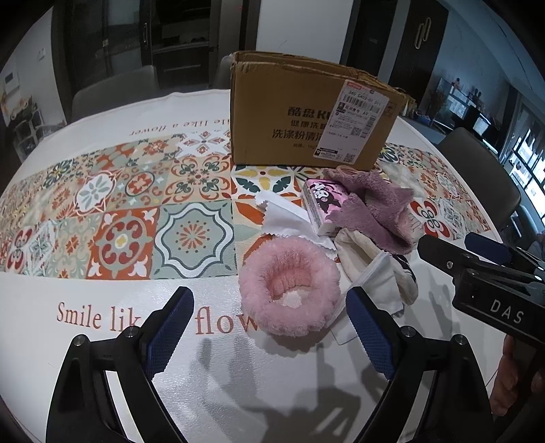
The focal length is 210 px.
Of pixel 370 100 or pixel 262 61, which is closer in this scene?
pixel 370 100

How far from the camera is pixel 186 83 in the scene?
2368mm

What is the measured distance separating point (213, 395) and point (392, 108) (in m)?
0.38

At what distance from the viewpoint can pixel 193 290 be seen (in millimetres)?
179

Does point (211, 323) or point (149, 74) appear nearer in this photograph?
point (211, 323)

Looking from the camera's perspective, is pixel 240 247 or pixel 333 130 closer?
pixel 240 247

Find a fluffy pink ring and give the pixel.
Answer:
[290,290]

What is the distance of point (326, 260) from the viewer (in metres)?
0.15

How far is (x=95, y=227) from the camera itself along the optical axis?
0.662 ft

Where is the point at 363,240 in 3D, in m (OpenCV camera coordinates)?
(0.086, 0.008, 0.180)

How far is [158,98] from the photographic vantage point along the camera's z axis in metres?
0.47

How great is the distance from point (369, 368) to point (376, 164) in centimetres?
33.5

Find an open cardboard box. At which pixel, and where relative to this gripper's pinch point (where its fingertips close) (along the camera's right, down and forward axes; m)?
(306, 112), offset (0.045, -0.179, 0.093)

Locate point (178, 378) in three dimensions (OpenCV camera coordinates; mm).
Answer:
(-75, 121, 130)

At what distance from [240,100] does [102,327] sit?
0.926 feet

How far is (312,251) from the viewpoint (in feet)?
0.52

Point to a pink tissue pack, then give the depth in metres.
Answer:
(324,204), 0.217 metres

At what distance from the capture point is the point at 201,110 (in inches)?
16.01

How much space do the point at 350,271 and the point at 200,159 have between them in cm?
25.6

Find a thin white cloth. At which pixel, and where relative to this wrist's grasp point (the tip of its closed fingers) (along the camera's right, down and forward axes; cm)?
[282, 214], offset (1.3, -5.2, 8.2)

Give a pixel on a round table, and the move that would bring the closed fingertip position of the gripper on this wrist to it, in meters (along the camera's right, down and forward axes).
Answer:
[96,301], offset (-0.179, 0.037, 0.022)

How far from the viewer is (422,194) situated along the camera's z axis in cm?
31.2
